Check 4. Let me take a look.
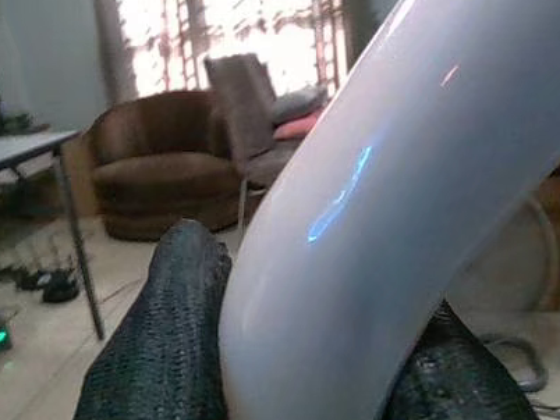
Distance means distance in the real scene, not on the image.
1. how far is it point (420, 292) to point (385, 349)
approx. 0.7 cm
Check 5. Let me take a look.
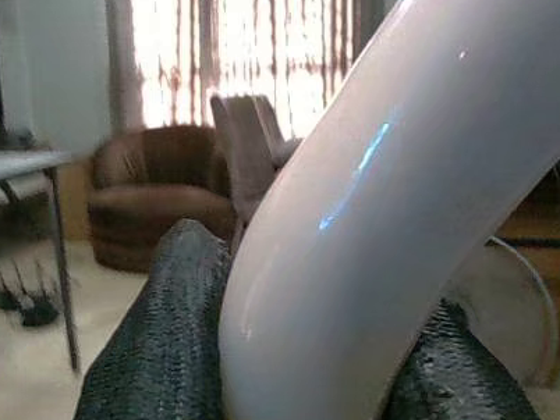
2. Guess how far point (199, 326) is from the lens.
approx. 7.1 cm
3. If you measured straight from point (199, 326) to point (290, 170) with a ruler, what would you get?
approx. 2.4 cm
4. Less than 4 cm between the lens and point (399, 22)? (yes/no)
no
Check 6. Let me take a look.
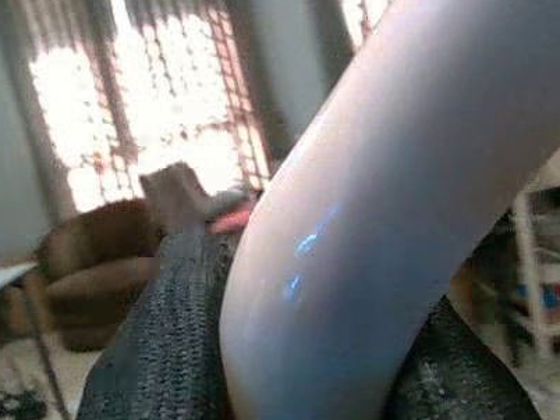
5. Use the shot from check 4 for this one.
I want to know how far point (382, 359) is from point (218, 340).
approx. 2.0 cm
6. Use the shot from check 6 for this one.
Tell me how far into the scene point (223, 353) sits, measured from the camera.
approx. 6.7 cm
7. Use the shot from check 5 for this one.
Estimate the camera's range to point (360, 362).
approx. 6.3 cm
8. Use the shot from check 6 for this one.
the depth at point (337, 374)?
approx. 6.2 cm
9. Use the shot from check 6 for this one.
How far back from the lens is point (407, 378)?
approx. 6.3 cm
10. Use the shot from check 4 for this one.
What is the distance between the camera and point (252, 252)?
approx. 7.1 cm
